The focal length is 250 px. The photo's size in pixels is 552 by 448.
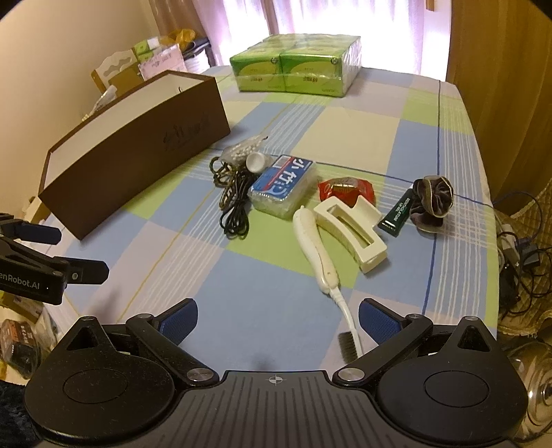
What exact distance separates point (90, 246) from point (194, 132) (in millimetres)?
256

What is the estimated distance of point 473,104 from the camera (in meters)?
0.474

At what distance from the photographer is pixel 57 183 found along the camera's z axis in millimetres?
276

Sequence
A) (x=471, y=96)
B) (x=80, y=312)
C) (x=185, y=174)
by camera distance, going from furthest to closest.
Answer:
1. (x=471, y=96)
2. (x=185, y=174)
3. (x=80, y=312)

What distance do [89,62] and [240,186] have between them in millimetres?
1905

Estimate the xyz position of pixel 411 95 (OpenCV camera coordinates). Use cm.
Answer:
(30.3, -30.7, 44.0)

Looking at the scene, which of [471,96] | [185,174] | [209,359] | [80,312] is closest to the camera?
[209,359]

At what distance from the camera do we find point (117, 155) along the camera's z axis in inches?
12.83

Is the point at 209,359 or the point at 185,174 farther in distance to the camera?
the point at 185,174

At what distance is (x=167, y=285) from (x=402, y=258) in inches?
10.16

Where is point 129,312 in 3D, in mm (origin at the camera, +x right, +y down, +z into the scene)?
(-166, 89, 260)

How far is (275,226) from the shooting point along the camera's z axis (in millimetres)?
296

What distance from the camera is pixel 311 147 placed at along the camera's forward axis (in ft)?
1.237

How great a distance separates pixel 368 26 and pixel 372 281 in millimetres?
1543

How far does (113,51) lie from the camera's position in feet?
4.185

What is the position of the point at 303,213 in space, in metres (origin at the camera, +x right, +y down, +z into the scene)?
(0.033, -0.025, 0.278)

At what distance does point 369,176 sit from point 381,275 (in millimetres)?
147

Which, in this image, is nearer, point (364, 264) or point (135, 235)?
point (364, 264)

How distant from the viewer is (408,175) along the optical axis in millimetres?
312

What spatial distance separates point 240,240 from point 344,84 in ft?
1.278

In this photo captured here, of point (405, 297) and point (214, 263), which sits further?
point (214, 263)

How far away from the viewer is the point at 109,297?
0.277 m

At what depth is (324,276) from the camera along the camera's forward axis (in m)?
0.234
